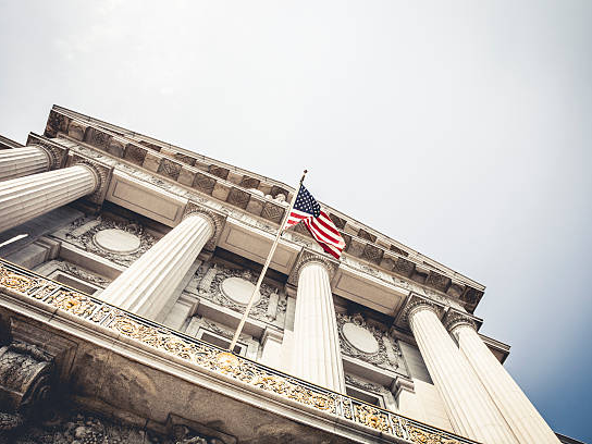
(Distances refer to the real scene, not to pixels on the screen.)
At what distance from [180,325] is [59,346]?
6.46 meters

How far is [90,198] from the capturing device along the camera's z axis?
58.0ft

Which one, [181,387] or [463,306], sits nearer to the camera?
[181,387]

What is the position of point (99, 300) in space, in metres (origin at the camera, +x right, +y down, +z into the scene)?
(-3.98, 1.60, 7.73)

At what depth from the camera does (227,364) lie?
744cm

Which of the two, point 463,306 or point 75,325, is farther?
point 463,306

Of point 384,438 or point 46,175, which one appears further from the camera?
point 46,175

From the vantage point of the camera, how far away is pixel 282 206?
19.2 m

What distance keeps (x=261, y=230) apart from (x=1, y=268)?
37.5 feet

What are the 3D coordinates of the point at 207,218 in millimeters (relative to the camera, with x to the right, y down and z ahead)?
(-3973, -167, 16987)

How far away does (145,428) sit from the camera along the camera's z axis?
6.81 metres

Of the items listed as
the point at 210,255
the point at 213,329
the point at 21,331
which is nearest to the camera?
the point at 21,331

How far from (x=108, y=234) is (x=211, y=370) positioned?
12.0 m

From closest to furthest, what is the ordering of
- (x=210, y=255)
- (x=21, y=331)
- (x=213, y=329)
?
(x=21, y=331), (x=213, y=329), (x=210, y=255)

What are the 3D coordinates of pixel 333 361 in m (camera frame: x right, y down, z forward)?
(1.03, 3.80, 10.17)

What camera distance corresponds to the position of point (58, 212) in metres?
16.3

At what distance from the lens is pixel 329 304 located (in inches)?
537

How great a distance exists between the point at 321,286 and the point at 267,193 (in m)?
8.63

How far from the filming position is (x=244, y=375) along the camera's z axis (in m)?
7.30

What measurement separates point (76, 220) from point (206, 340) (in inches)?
323

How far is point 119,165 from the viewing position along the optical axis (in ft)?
61.5

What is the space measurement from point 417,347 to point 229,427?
13.0m

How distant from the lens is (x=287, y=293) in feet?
57.4
